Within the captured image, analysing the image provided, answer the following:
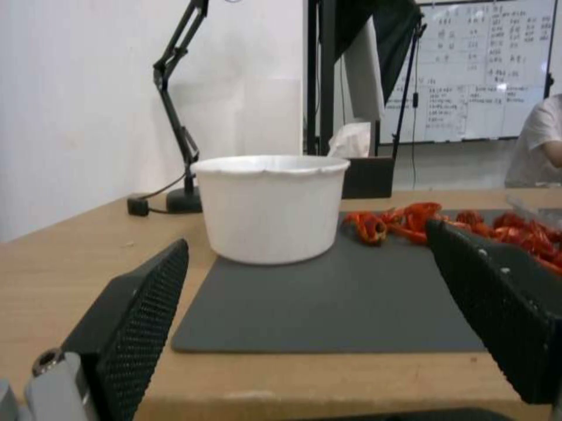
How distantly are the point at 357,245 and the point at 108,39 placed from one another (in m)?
0.746

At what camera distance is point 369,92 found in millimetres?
1310

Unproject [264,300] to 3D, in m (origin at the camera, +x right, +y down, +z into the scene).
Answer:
(-0.015, 0.062, 0.271)

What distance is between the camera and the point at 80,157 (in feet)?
2.543

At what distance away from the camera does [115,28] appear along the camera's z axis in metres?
0.726

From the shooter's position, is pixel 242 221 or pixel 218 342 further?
pixel 242 221

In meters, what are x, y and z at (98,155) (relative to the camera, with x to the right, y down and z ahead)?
(-0.499, -0.121, 0.774)

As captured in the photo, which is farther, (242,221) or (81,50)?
(81,50)

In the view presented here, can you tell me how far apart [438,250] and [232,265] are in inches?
10.43

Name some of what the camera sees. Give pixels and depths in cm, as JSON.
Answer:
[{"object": "large white bowl", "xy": [272, 204], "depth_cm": 31.3}]

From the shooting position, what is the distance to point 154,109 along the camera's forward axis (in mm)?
756

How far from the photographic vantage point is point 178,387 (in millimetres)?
179

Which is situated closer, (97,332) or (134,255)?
(97,332)

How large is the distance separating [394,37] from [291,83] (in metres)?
0.850

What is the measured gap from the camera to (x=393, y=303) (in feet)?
0.847

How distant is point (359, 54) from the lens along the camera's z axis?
1.346 meters

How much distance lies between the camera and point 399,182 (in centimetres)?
270.6

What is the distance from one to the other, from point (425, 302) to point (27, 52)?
39.31 inches
